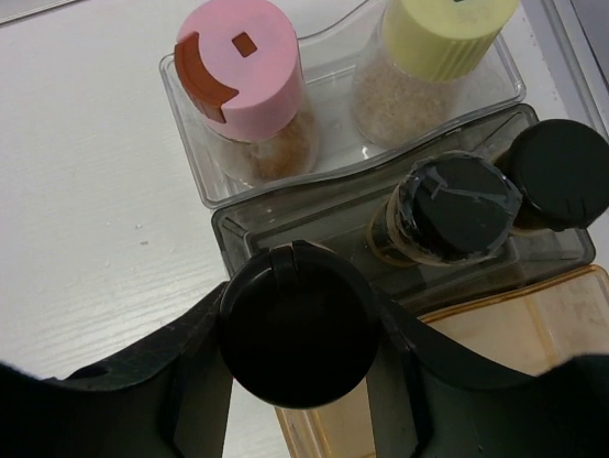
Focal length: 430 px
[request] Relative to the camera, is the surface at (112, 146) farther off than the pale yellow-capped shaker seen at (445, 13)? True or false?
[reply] true
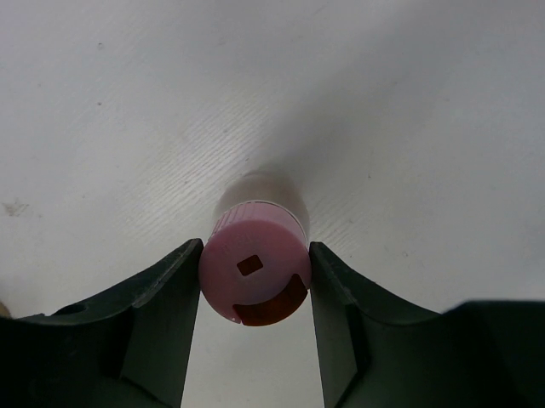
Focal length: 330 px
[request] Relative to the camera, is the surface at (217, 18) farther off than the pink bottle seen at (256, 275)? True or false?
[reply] true
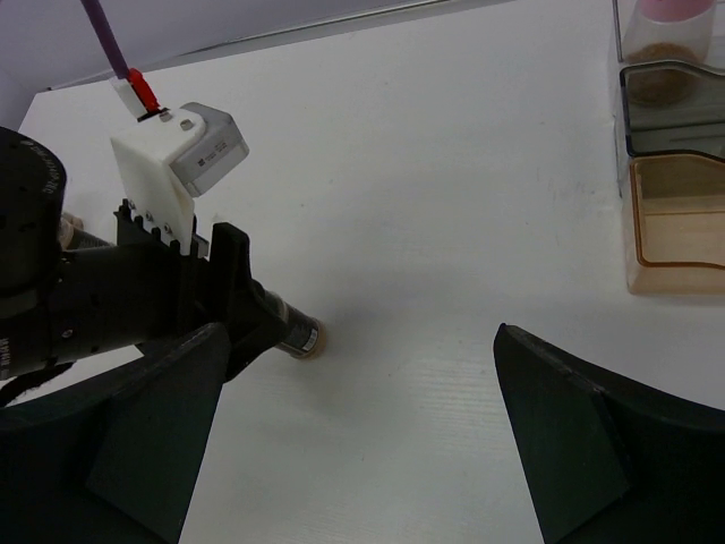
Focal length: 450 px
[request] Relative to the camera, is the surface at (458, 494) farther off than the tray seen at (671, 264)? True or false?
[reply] true
